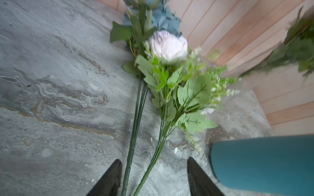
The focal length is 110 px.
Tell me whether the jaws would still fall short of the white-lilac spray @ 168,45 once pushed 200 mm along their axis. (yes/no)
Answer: No
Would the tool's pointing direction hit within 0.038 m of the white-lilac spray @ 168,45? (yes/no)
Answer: No
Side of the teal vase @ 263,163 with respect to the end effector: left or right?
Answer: I'm going with right.
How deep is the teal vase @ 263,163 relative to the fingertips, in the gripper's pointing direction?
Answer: Approximately 0.060 m.
